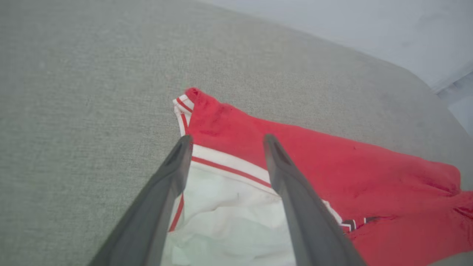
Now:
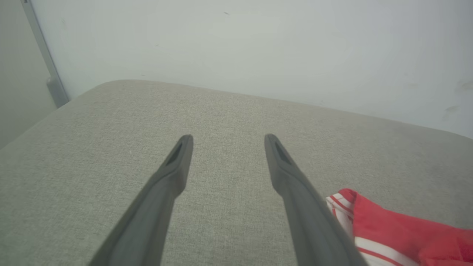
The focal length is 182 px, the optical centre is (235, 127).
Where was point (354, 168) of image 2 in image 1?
[316, 90]
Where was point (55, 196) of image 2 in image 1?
out of view
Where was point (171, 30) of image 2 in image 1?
out of view
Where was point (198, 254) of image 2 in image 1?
[147, 177]
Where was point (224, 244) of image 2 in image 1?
hidden
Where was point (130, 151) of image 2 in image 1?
[43, 63]
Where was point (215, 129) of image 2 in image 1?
[164, 39]
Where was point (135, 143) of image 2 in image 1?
[48, 52]
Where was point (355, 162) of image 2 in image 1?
[317, 84]
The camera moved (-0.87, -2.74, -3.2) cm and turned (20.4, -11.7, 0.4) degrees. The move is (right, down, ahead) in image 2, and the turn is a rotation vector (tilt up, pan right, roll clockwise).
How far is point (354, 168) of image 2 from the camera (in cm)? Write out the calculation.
Match in image 1: (316, 90)
Lens distortion: small
Without the rotation = (316, 90) rotated by (-20.4, 11.7, -0.4) degrees = (365, 154)
Parallax in y = 154 − 168 = -14 px
Pixels from centre = 154 − 127 = 27 px
Depth = (focal length × move down − pixels from centre × move ahead) / parallax = (182 × (-2.74) − 27 × (-3.2)) / (-14) = (-498.68 − (-86.4)) / (-14) = -412.28 / (-14) = 29.4 cm
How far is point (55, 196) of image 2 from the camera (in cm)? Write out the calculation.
Match in image 1: out of view, so can't triangulate
Estimated depth ≈ 19.4 cm
